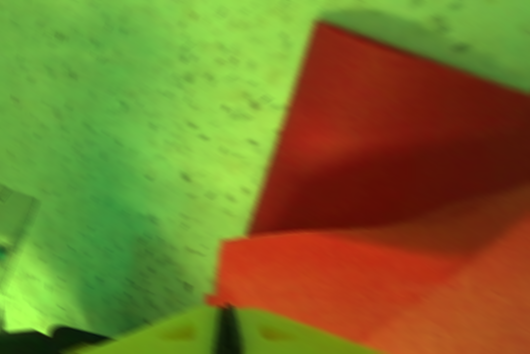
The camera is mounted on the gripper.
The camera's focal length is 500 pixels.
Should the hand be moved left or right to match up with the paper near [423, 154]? right
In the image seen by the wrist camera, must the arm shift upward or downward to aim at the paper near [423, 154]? up
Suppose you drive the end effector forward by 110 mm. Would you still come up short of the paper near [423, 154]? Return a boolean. false
